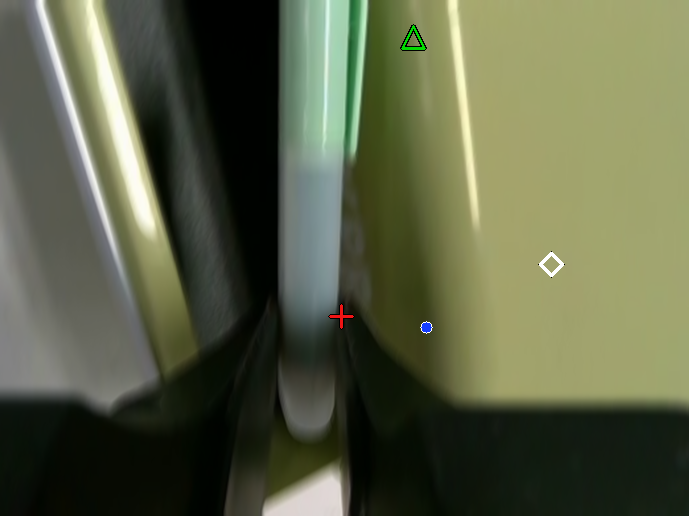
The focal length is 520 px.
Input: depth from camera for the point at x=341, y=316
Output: Approx. 12.8 cm
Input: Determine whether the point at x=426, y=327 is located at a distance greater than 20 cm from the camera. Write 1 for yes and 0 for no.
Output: 0
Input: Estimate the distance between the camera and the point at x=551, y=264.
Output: Approx. 14.8 cm
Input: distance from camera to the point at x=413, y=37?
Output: Approx. 11.9 cm
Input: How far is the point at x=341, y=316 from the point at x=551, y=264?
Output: Approx. 6.4 cm
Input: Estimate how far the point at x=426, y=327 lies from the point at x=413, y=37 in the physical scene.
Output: Approx. 7.5 cm
